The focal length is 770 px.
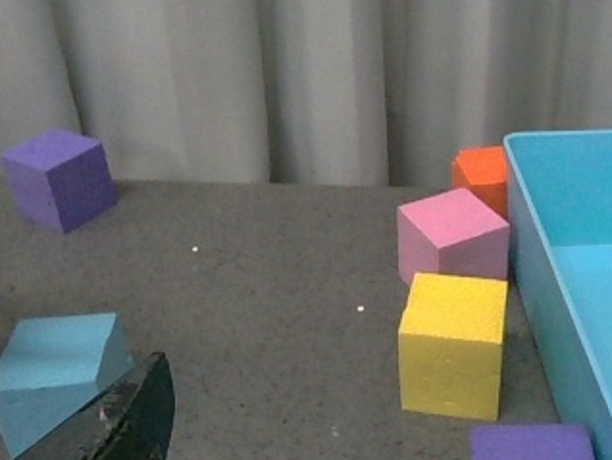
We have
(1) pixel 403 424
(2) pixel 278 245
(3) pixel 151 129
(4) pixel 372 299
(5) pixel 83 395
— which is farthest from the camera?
(3) pixel 151 129

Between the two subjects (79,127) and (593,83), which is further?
(79,127)

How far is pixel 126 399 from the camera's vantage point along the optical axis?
0.09m

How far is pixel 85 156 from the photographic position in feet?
2.21

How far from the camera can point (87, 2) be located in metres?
0.69

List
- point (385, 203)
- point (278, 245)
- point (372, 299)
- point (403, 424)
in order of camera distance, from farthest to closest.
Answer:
point (385, 203) → point (278, 245) → point (372, 299) → point (403, 424)

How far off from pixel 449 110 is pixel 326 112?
11.5 centimetres

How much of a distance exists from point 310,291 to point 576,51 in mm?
330

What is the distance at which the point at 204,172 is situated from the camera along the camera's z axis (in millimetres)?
732

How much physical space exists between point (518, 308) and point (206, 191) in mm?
317

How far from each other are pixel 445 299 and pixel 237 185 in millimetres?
321

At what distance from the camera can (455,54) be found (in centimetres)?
66.9

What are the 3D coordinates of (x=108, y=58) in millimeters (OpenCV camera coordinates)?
(-174, -154, 709)

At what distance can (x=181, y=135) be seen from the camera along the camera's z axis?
0.72 metres

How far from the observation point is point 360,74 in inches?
25.86

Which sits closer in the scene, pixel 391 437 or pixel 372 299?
pixel 391 437

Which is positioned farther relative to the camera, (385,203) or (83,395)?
(385,203)

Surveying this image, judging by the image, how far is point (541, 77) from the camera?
27.38 inches

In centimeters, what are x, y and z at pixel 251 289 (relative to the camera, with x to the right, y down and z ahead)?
(-3.9, 4.4, 58.6)

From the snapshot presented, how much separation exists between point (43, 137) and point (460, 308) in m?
0.43

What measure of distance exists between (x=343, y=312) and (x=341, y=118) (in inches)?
8.15

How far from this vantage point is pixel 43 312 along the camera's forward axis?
1.918 ft

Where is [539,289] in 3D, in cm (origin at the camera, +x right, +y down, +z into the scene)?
(14.5, 3.7, 46.3)
